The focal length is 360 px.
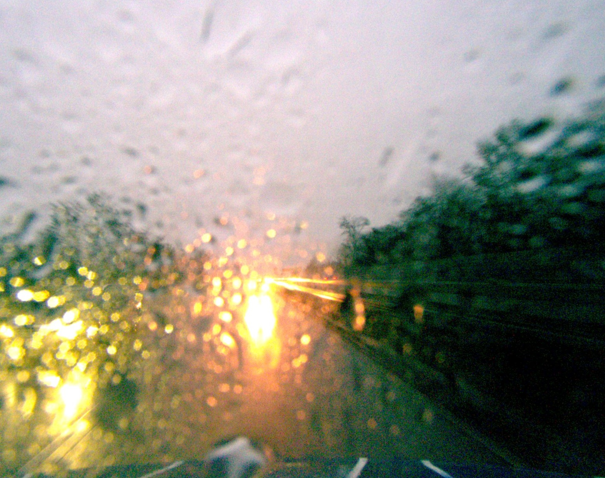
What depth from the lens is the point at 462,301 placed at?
21.0ft

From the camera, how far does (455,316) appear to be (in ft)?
22.9

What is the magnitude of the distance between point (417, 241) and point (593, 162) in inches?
782

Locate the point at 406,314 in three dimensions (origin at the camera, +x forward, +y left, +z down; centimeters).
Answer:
(790, -212, 164)

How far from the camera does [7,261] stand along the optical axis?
73.5 ft

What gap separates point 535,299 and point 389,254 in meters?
60.0

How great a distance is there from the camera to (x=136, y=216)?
114 ft

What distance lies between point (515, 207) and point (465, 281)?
7921 millimetres

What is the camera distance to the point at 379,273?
58.2 m

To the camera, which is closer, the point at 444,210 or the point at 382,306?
the point at 382,306

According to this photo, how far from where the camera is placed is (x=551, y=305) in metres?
4.64

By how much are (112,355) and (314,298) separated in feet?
49.4

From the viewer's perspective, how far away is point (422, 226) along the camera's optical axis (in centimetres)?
4256

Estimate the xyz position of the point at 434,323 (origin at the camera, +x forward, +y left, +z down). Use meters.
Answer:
(6.82, -2.33, 1.55)

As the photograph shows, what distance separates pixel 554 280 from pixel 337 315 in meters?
17.3

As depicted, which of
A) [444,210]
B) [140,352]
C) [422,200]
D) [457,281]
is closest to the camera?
[140,352]

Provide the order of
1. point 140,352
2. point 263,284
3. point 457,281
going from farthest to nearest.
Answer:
point 457,281
point 263,284
point 140,352

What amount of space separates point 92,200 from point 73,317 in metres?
25.6

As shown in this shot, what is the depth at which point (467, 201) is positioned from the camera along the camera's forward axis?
40173mm

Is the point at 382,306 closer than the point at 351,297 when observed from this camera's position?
Yes

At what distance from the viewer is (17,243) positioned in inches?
946

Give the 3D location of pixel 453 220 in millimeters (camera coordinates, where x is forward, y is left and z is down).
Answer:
(40162, -14933, -1572)

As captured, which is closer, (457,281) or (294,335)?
(294,335)
